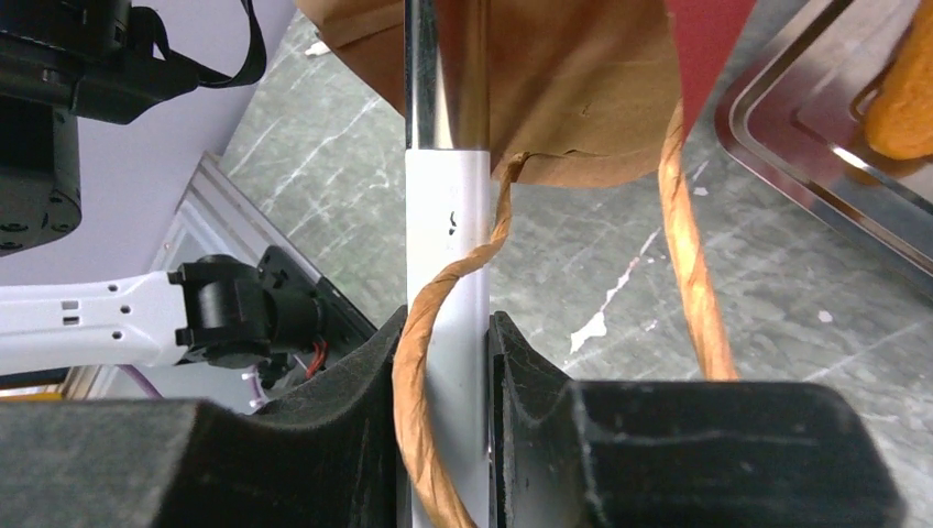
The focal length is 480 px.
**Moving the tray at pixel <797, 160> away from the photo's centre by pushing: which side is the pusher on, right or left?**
Left.

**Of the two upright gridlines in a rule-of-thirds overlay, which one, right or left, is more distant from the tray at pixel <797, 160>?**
Left.

